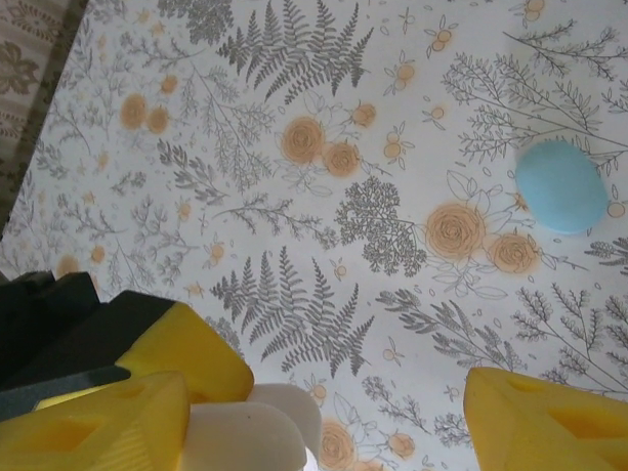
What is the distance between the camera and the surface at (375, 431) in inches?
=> 11.9
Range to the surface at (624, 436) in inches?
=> 2.5
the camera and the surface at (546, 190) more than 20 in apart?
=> no
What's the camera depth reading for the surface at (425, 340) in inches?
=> 11.4
